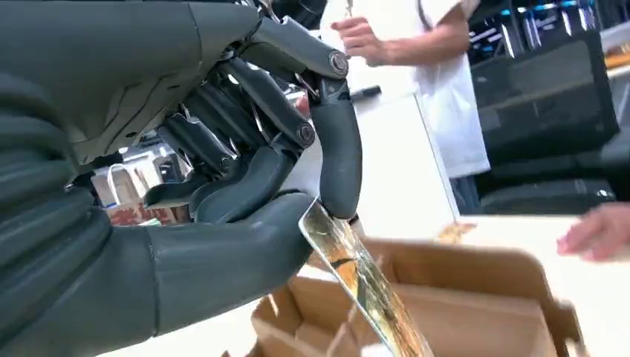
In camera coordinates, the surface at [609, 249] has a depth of 24.7 centimetres.
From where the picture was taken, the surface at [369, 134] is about 39.1 centimetres away.
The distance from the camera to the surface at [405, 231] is 38.9 centimetres.
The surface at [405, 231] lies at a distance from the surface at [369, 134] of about 12.6 centimetres.
